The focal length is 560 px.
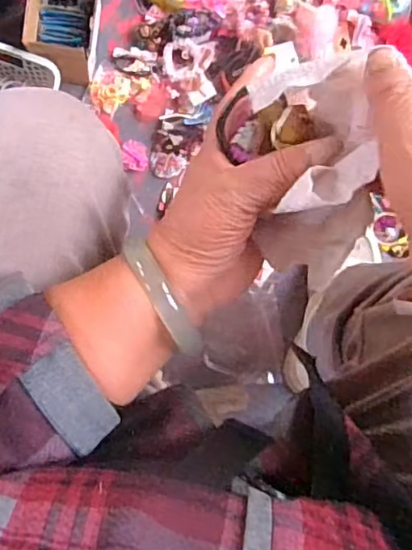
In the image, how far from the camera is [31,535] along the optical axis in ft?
0.757

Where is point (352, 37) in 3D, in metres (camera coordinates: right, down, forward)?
(0.203, -0.331, 0.772)

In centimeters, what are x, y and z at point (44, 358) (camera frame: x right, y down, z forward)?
(-8.1, 4.1, 28.3)

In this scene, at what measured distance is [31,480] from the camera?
26.0cm

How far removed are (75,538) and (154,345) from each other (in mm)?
106

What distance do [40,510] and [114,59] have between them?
71.8 centimetres

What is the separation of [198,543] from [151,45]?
72.5 cm

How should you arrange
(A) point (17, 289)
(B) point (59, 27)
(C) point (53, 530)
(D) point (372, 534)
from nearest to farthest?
(C) point (53, 530)
(D) point (372, 534)
(A) point (17, 289)
(B) point (59, 27)

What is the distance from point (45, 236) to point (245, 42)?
22.29 inches

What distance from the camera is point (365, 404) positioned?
415 mm

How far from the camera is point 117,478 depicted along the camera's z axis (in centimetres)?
26.7

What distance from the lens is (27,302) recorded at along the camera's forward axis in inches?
11.30

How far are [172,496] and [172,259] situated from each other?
11.0 centimetres

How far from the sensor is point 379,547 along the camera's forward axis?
0.263 meters

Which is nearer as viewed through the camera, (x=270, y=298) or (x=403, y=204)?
(x=403, y=204)

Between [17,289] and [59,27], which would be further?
[59,27]

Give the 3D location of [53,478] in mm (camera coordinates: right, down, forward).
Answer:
(-70, 90, 265)

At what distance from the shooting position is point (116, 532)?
23.3 centimetres

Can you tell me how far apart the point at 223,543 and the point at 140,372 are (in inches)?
4.01

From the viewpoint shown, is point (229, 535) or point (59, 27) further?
point (59, 27)

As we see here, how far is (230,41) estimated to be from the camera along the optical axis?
795mm

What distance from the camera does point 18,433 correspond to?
11.22 inches

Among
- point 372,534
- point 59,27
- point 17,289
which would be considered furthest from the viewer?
point 59,27
